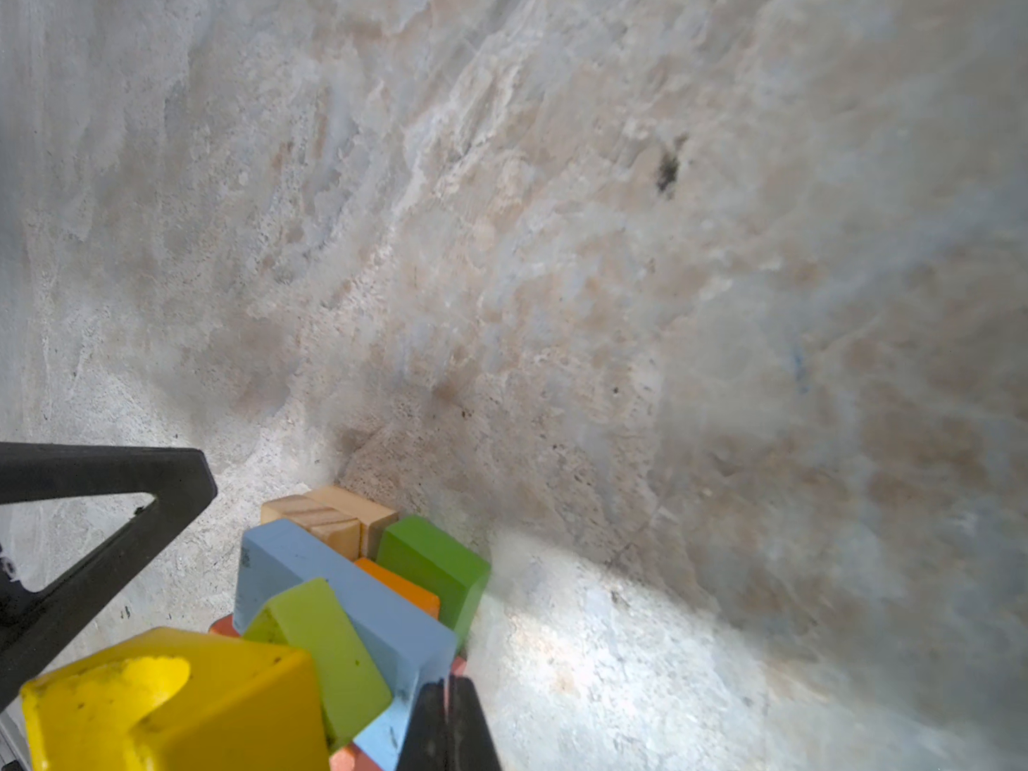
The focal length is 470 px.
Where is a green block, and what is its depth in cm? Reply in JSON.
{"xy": [303, 620], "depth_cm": 9.4}
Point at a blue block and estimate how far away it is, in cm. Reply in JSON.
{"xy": [410, 643], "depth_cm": 9.7}
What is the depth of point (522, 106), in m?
0.116
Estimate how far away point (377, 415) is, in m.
0.153
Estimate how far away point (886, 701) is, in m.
0.091
